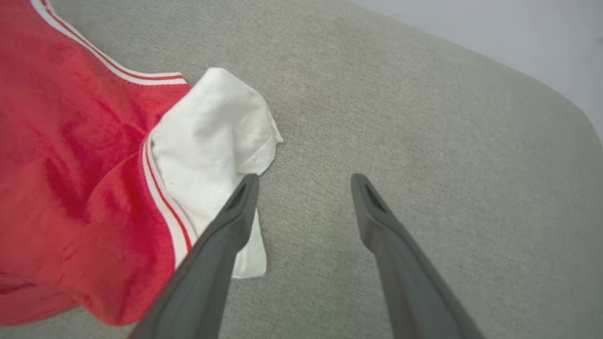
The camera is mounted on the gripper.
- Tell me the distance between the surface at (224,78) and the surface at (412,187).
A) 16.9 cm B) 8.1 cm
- A)
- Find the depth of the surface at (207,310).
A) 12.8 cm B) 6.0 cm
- B)
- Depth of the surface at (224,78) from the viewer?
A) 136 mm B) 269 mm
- A)
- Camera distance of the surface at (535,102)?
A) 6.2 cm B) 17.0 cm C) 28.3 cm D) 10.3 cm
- C)
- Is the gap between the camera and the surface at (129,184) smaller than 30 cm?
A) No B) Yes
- B)
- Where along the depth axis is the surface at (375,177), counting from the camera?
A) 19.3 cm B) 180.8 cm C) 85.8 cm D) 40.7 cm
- A)
